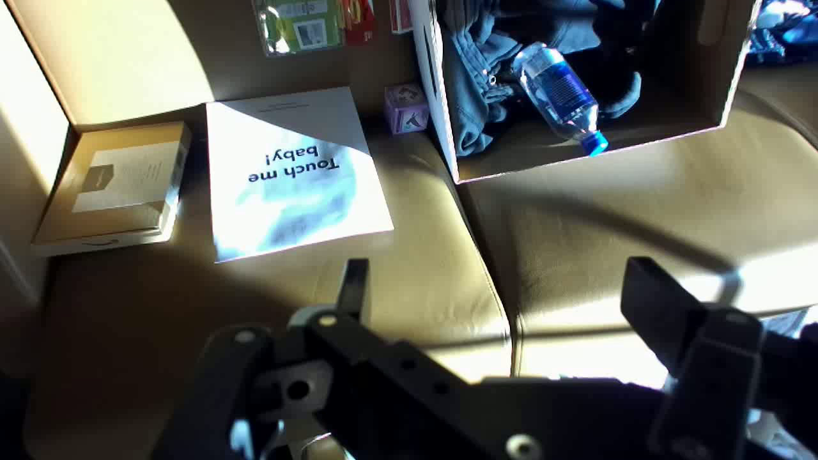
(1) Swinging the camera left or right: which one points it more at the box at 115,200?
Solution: left
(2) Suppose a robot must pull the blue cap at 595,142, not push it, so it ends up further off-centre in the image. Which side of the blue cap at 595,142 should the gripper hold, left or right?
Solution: right
